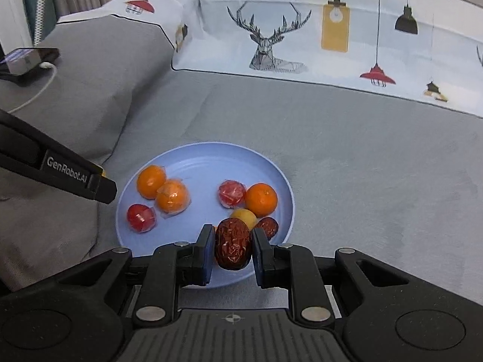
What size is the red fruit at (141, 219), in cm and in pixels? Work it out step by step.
Real size ≈ 3.2 cm
Edges: (141, 204), (141, 233)
Apparent size = 233 - 204 = 29 px
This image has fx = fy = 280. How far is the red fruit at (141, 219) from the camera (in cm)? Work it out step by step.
Distance = focal length · real size / apparent size = 280 · 3.2 / 29 = 30.9 cm
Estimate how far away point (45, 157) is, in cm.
9.8
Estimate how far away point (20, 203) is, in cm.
24.8
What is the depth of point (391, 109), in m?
0.447
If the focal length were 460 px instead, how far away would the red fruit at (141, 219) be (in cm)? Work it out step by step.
Distance = focal length · real size / apparent size = 460 · 3.2 / 29 = 50.8 cm
